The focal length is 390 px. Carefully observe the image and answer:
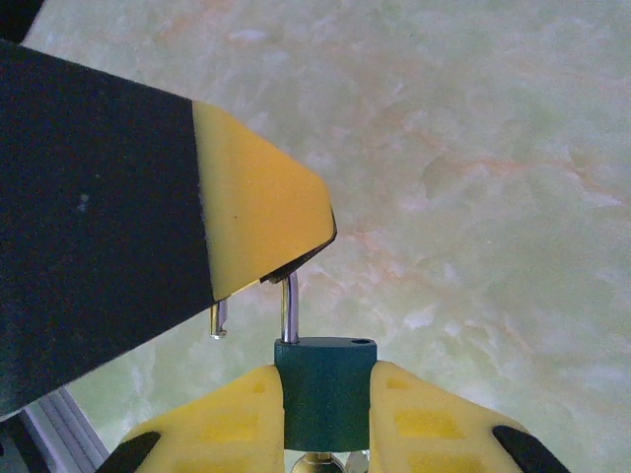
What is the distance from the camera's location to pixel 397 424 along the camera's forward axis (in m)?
0.066

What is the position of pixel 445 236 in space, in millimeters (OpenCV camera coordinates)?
(57, 0, 171)

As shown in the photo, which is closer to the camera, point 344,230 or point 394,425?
point 394,425

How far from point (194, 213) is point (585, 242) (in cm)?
15.0

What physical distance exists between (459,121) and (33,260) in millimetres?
172

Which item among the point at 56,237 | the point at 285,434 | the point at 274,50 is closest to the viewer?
the point at 56,237

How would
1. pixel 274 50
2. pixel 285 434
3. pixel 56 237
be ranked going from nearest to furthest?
pixel 56 237 < pixel 285 434 < pixel 274 50

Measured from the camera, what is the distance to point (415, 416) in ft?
0.221

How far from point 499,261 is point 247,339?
131 millimetres

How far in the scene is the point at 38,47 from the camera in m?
0.352

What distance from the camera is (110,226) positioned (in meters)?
0.059

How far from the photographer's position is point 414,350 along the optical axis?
0.556ft

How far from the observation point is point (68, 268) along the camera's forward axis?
0.055 m

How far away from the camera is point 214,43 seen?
0.253 m

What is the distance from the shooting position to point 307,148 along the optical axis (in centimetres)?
20.9

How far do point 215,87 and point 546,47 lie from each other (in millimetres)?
185

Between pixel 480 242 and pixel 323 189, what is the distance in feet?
0.329

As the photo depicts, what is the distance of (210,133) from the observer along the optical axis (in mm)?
69

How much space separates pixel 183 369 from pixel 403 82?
0.653ft

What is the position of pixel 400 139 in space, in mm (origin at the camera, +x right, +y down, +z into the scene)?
(40, -48, 187)

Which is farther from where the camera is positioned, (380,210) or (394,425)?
(380,210)

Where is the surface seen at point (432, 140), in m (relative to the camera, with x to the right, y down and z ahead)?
(0.054, -0.046, 0.180)

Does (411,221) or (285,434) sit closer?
(285,434)
